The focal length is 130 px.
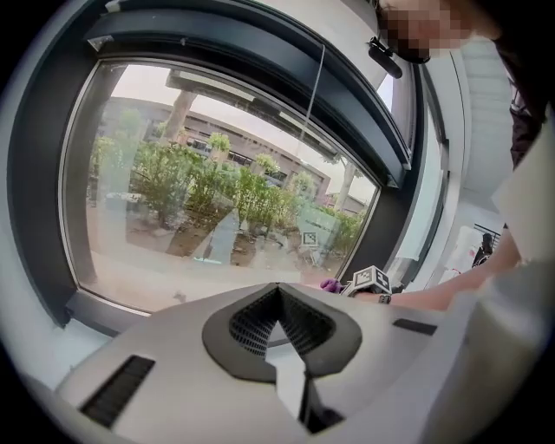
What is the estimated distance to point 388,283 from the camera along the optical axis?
257 millimetres

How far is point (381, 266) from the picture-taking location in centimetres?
34.8

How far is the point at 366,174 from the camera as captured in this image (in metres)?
0.331

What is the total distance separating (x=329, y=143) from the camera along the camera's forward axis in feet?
0.854

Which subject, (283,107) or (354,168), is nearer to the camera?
(283,107)

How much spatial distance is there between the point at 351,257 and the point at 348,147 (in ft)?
1.246

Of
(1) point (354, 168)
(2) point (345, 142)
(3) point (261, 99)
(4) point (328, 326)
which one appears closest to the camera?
(4) point (328, 326)

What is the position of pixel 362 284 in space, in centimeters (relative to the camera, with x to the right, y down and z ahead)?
(20.9, 15.8, 27.0)

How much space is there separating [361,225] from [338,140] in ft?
1.059

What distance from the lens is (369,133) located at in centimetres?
19.5

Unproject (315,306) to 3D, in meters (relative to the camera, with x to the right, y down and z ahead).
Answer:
(0.023, 0.051, 0.069)

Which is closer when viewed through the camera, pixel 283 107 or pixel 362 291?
pixel 283 107

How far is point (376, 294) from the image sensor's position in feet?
0.787

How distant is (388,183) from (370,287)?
12.70 inches

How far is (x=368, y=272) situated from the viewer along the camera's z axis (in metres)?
0.284

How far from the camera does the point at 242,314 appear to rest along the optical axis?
0.210 feet

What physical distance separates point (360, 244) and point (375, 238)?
0.059m

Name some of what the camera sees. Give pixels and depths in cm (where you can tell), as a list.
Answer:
- cloth (329, 284): 36.1 cm
- thin cord (317, 76)
- whole pane (217, 191)
